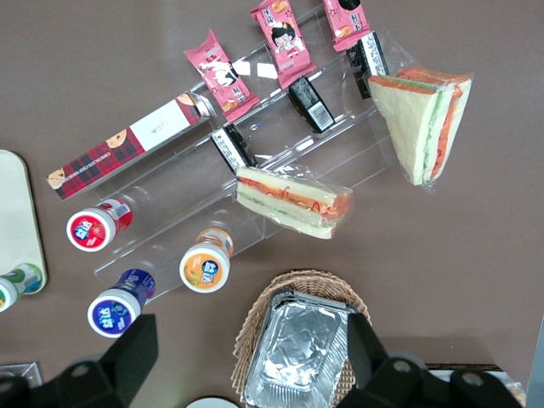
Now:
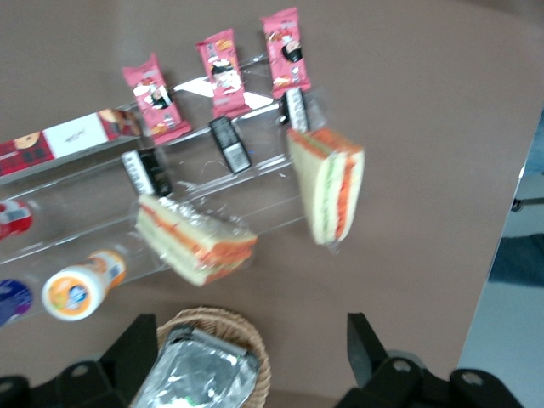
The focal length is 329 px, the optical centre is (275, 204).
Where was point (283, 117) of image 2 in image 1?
[358, 67]
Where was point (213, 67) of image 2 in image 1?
[273, 32]
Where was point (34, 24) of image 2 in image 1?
[89, 28]
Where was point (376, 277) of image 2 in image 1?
[458, 215]
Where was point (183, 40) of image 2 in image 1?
[231, 12]
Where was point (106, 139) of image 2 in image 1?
[188, 124]
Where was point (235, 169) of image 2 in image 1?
[321, 128]
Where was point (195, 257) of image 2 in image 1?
[319, 213]
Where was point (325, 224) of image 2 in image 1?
[424, 163]
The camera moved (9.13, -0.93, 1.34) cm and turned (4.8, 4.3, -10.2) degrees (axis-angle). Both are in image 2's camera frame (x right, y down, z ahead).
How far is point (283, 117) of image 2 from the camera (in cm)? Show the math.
In image 1: (358, 67)
Lens distortion: small
Corrected for the turn = (358, 67) rotated by (-4.8, -4.3, 10.2) degrees = (350, 114)
Shift in x = 350 - 283 = 67 px
Pixels from centre = 350 - 275 = 75 px
Depth = (focal length * move right - pixels from centre * move ahead) / shift = (329 * 9.13 - 75 * 1.34) / 67 = (3003.77 - 100.5) / 67 = 2903.27 / 67 = 43.3 cm
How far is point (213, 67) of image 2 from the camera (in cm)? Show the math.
In image 1: (273, 32)
Lens distortion: small
Corrected for the turn = (273, 32) rotated by (-4.8, -4.3, 10.2) degrees = (276, 66)
Shift in x = 276 - 213 = 63 px
Pixels from centre = 276 - 275 = 1 px
Depth = (focal length * move right - pixels from centre * move ahead) / shift = (329 * 9.13 - 1 * 1.34) / 63 = (3003.77 - 1.34) / 63 = 3002.43 / 63 = 47.7 cm
